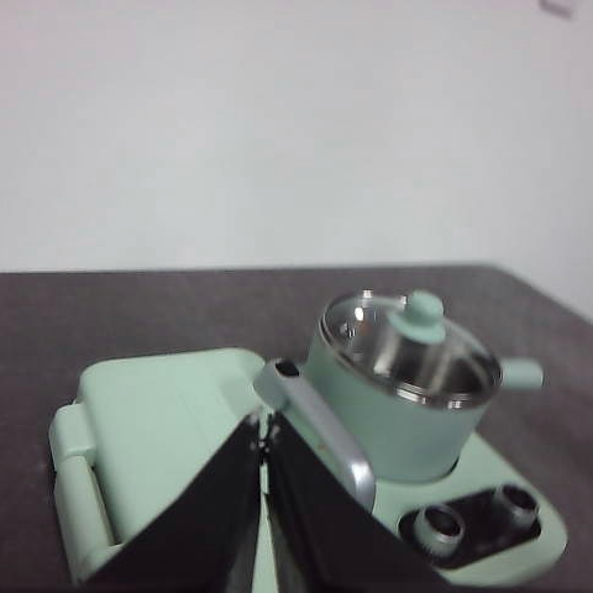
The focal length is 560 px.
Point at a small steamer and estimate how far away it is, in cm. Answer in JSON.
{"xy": [403, 409], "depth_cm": 42.1}
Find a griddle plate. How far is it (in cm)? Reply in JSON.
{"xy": [157, 433], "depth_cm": 40.2}
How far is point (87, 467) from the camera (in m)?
0.380
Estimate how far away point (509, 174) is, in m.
1.060
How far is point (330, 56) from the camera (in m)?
0.774
